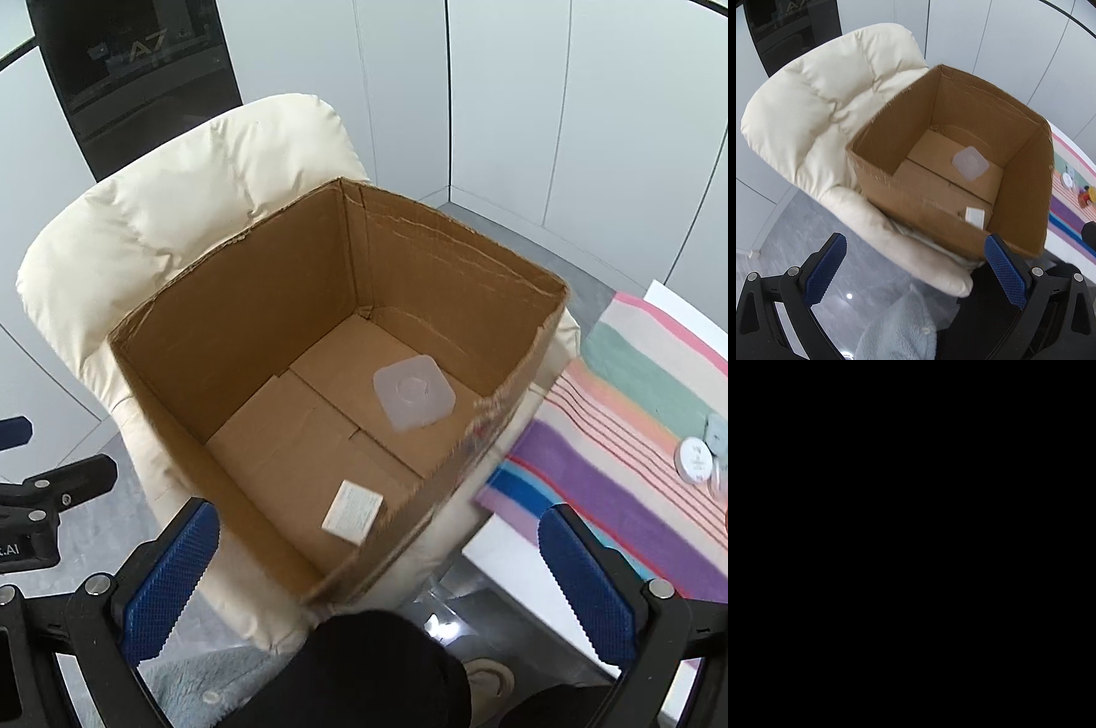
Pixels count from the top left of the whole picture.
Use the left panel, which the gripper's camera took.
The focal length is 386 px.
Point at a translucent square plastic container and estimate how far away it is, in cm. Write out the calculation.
Pixel: (414, 392)
Edge pixels: (381, 406), (446, 378)
Apparent size = √((446 - 381)² + (406 - 378)²) = 71 px
True size ≈ 8.2 cm
Depth = focal length · true size / apparent size = 386 · 8.2 / 71 = 44.6 cm
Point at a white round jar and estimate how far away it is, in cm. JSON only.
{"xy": [695, 460], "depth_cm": 32.6}
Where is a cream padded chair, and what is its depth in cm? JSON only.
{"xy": [175, 206], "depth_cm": 40.5}
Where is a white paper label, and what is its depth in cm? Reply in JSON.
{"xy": [354, 507], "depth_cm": 34.5}
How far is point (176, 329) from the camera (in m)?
0.33
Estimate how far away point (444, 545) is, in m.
0.39
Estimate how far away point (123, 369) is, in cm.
25.8
